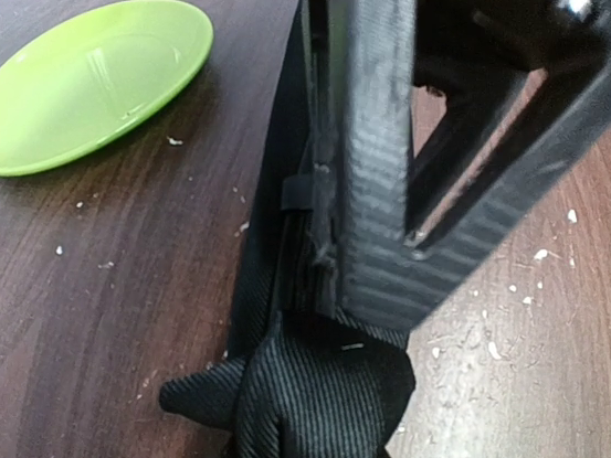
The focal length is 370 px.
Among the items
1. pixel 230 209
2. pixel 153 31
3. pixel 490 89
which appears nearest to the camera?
pixel 490 89

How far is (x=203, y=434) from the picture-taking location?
0.09 meters

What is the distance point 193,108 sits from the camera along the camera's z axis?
16.5 cm

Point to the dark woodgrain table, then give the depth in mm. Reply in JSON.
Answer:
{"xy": [59, 298], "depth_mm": 113}

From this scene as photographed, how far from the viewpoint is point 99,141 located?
12.9cm

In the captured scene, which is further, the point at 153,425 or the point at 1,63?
the point at 1,63

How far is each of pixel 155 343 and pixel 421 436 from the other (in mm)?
87

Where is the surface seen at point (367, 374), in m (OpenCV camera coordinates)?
(0.013, 0.030, 0.073)

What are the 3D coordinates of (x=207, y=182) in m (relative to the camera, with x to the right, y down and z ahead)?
(-0.038, -0.018, 0.141)

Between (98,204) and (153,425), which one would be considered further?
(98,204)

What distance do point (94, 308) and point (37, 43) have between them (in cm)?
19.4

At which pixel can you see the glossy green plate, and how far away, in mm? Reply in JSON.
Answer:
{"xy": [85, 83], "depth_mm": 177}

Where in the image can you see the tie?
[319,403]

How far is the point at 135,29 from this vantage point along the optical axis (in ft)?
0.64

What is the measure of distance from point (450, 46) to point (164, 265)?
10.9 centimetres

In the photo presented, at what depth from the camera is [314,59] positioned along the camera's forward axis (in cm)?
8.2

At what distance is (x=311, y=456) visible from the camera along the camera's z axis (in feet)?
0.20

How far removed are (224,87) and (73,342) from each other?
13.3 centimetres

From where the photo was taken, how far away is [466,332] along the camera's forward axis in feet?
0.36

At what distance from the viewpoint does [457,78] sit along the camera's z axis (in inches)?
3.12
